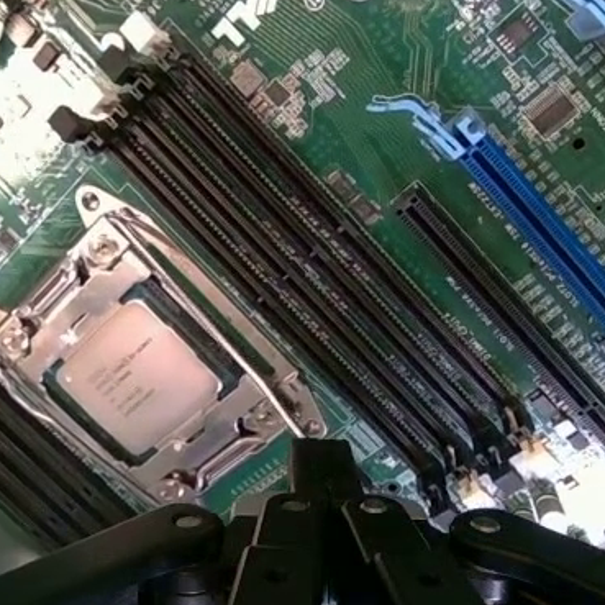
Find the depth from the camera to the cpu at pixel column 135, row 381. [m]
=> Depth: 0.199 meters.
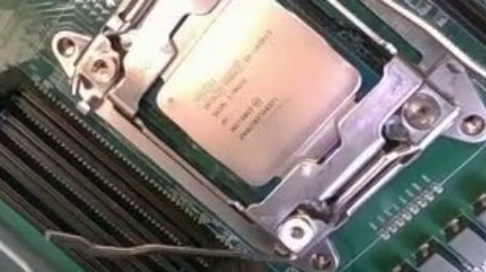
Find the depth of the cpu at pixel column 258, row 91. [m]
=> Depth: 0.161 meters.
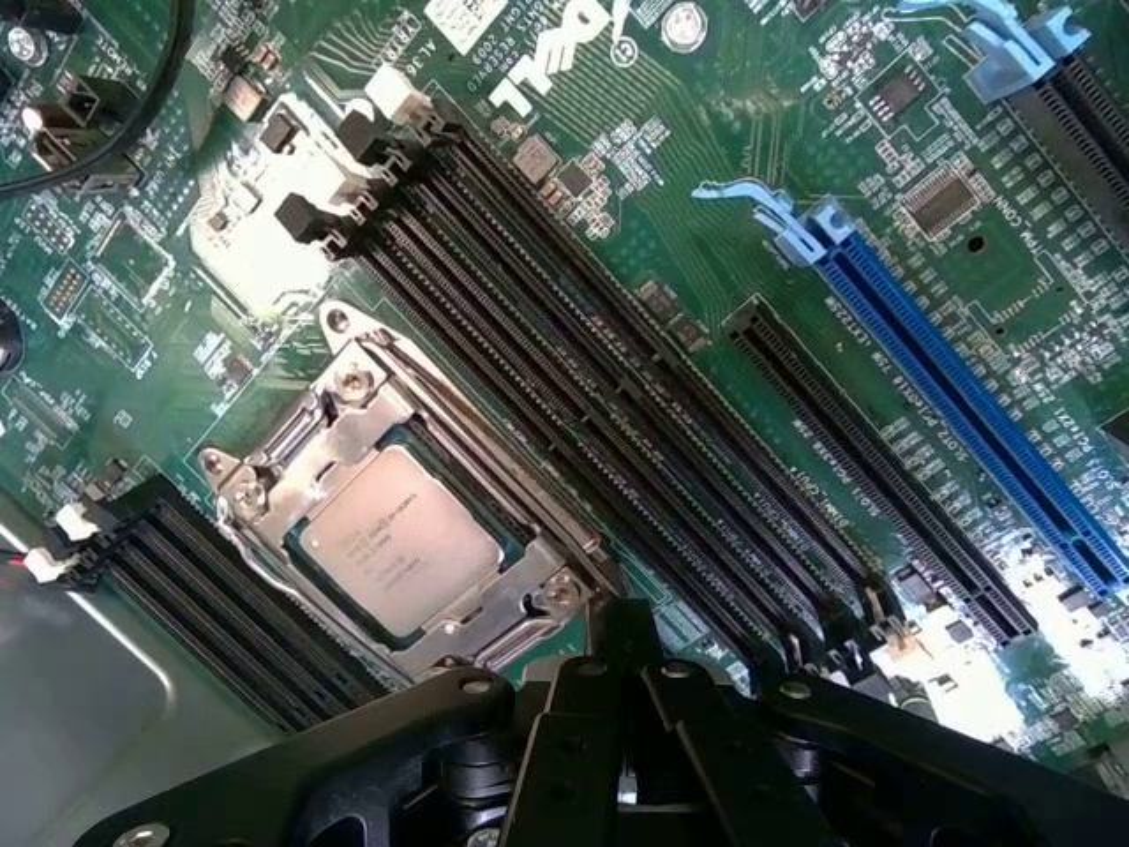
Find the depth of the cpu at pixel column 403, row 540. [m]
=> Depth: 0.169 meters.
